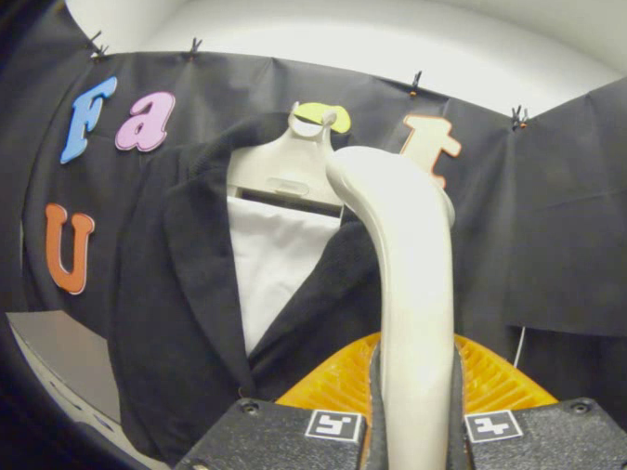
Please identify which of the cream-white steamer handle at pixel (413,321) and the white shirt at pixel (274,266) is nearest the camera. The cream-white steamer handle.
Guess how far the surface at (612,36) is from the lens. Round it. 59 cm.
Which of the surface at (196,213) and the surface at (405,371) is at the greater distance from the camera? The surface at (196,213).
